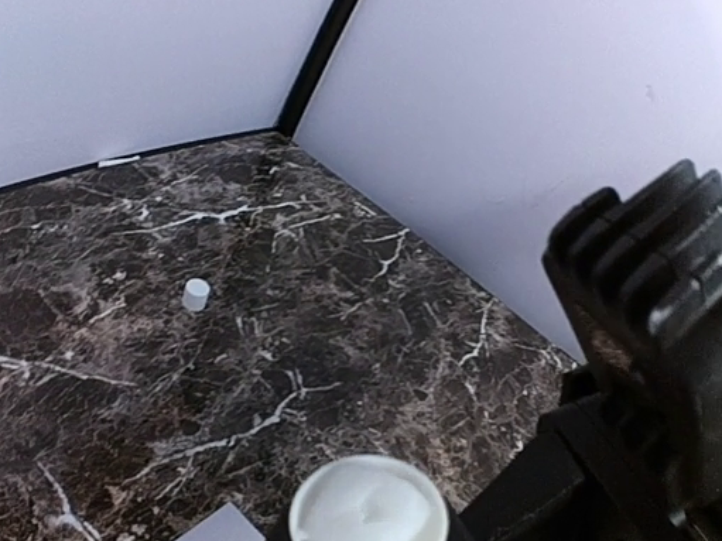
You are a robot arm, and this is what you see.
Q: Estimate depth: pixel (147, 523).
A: 0.088 m
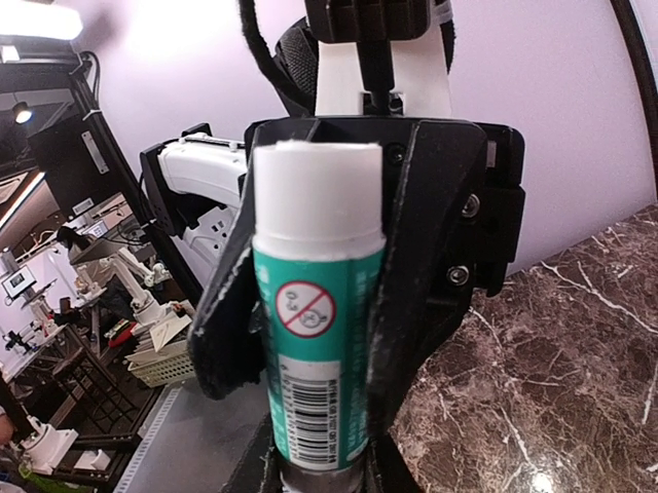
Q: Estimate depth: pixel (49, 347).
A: 2.378 m
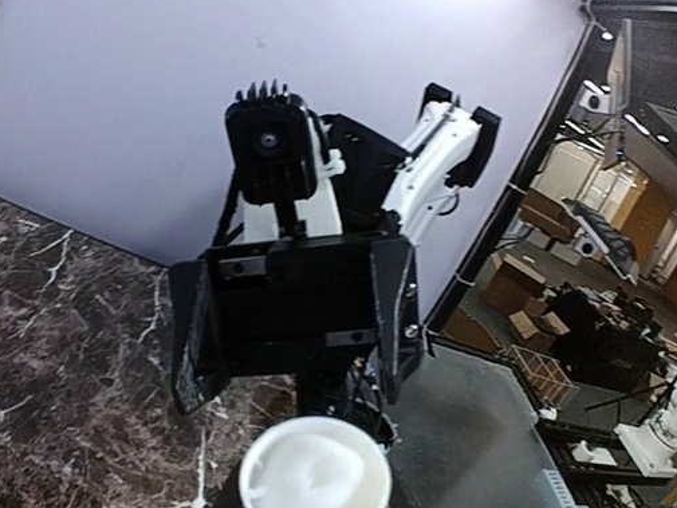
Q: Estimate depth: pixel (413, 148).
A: 0.447 m
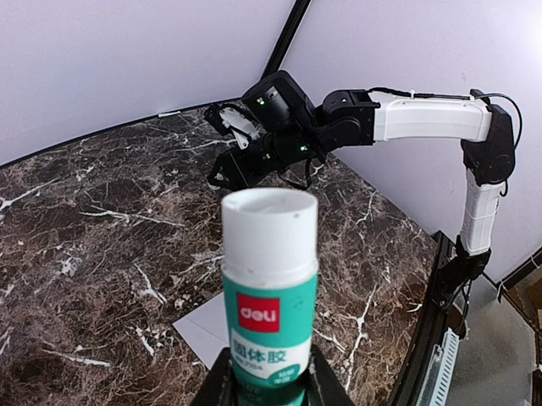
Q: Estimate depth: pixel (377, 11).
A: 0.626 m
